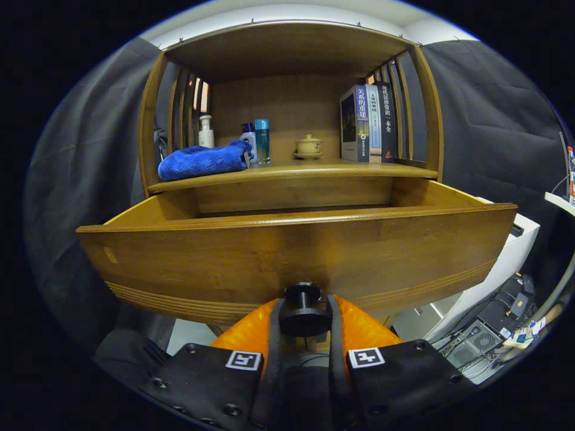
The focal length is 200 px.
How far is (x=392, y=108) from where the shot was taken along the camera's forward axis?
380 millimetres

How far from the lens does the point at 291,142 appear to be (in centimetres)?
61.6

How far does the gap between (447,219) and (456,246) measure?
41 millimetres

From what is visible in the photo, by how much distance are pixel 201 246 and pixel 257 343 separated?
0.084m

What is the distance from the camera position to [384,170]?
287 mm

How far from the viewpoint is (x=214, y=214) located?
1.494 feet

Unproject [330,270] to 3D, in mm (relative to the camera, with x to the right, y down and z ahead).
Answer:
(31, 47, 136)

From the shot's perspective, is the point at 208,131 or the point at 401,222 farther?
the point at 208,131

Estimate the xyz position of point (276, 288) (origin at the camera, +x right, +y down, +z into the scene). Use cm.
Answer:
(-0.9, 6.5, 14.2)

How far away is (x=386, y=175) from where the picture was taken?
0.287 metres

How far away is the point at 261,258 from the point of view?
0.132 m

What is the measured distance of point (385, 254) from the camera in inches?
5.16

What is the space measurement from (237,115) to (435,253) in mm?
693

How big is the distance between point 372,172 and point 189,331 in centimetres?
98.2

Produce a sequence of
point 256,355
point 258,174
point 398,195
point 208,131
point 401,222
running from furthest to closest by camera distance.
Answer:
point 208,131 → point 398,195 → point 258,174 → point 401,222 → point 256,355

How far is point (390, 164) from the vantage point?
1.316 ft

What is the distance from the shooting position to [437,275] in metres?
0.140

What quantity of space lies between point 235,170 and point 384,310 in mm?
328

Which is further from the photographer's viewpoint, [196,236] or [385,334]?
[196,236]

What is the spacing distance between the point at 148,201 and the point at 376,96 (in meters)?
0.566

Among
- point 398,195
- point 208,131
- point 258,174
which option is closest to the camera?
point 258,174

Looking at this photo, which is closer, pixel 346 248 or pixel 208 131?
pixel 346 248

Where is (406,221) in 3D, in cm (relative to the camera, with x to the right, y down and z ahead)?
(8.5, 0.4, 12.2)
